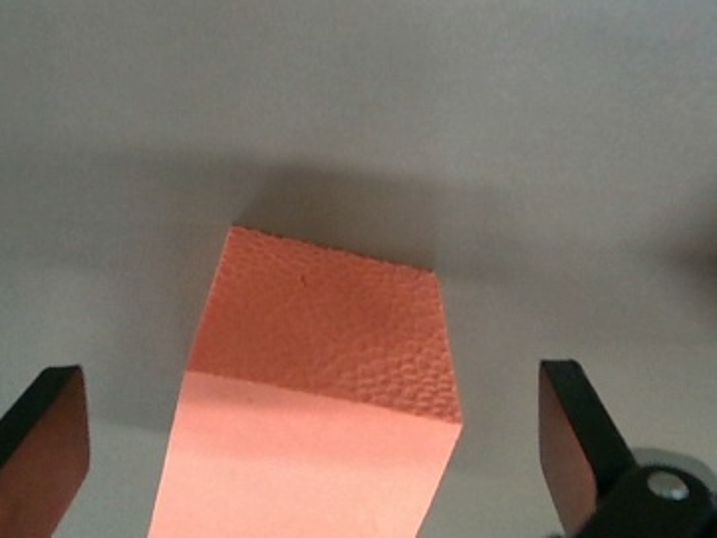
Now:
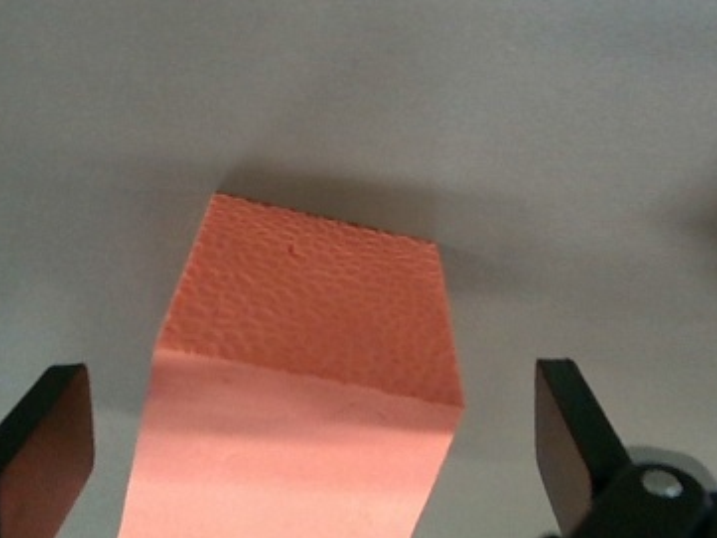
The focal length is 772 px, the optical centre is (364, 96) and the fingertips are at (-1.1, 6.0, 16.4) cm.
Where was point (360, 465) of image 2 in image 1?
[368, 477]
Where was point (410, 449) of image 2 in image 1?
[413, 463]
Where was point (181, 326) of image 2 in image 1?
[208, 350]
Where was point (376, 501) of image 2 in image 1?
[382, 510]
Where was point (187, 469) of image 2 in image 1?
[209, 483]
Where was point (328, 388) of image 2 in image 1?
[340, 407]
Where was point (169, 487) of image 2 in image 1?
[192, 499]
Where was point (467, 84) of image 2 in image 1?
[466, 123]
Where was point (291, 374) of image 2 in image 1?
[307, 394]
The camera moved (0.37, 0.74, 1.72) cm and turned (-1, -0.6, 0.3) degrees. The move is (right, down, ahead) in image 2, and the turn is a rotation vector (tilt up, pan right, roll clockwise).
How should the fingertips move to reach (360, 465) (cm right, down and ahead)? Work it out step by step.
Same point in image 1: (368, 477)
Lens distortion: small
Corrected for the turn = (368, 477) rotated by (1, 0.6, -0.3) degrees = (378, 460)
Shift in x = 378 - 360 = 18 px
Pixels from centre = 378 - 364 = 14 px
Depth = (focal length * move right - pixels from centre * move ahead) / shift = (772 * 0.37 - 14 * 1.72) / 18 = (285.64 - 24.08) / 18 = 261.56 / 18 = 14.5 cm
Right of the camera = (x - centre x) * depth / focal length = (360 - 364) * 14.5 / 772 = -0.1 cm
Down from the camera = (y - centre y) * depth / focal length = (465 - 96) * 14.5 / 772 = 6.9 cm
Offset = (right, down, depth) - fingertips = (-0.1, 6.9, 14.5) - (-1.1, 6.0, 16.4) = (1.0, 0.9, -1.9) cm
Between the fingers? yes
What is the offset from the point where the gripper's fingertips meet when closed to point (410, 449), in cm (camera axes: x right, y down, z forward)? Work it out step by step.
Same point in image 1: (413, 463)
Lens distortion: small
Corrected for the turn = (413, 463) rotated by (1, 0.6, -0.3) degrees = (423, 447)
Shift in x = 423 - 410 = 13 px
Pixels from centre = 423 - 364 = 59 px
Depth = (focal length * move right - pixels from centre * move ahead) / shift = (772 * 0.37 - 59 * 1.72) / 13 = (285.64 - 101.48) / 13 = 184.16 / 13 = 14.2 cm
Right of the camera = (x - centre x) * depth / focal length = (410 - 364) * 14.2 / 772 = 0.8 cm
Down from the camera = (y - centre y) * depth / focal length = (449 - 96) * 14.2 / 772 = 6.5 cm
Offset = (right, down, depth) - fingertips = (0.8, 6.5, 14.2) - (-1.1, 6.0, 16.4) = (1.9, 0.5, -2.2) cm
Between the fingers? yes
